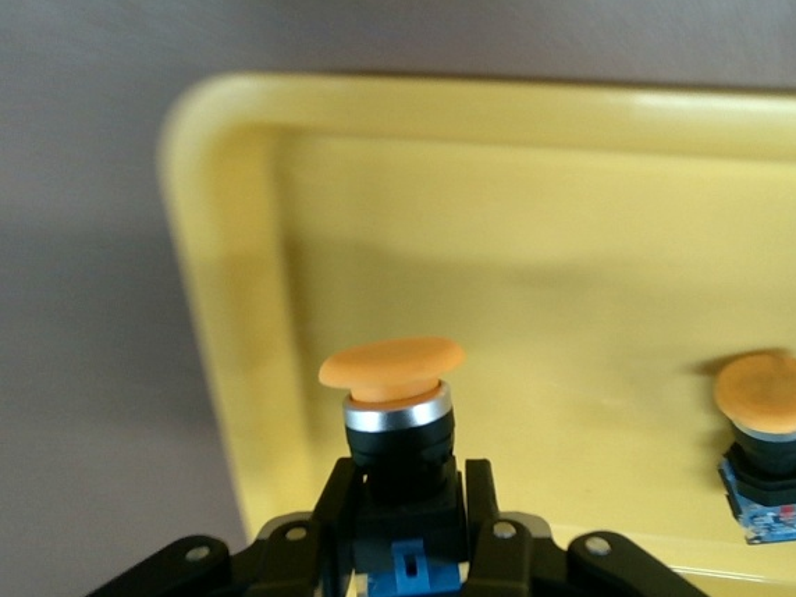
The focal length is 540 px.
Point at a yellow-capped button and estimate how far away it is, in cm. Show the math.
Position in the image: (391, 370)
Endpoints: (319, 377), (460, 363)
Span in the image = √((460 - 319)² + (377 - 363)²) = 142 px
True span ≈ 4.0 cm
Depth = focal length × true span / span in the image = 540 × 4.0 / 142 = 15.2 cm
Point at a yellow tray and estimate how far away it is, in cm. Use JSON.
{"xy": [607, 240], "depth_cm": 20.0}
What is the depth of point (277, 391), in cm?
24.2
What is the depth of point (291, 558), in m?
0.11
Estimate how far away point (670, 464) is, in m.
0.25
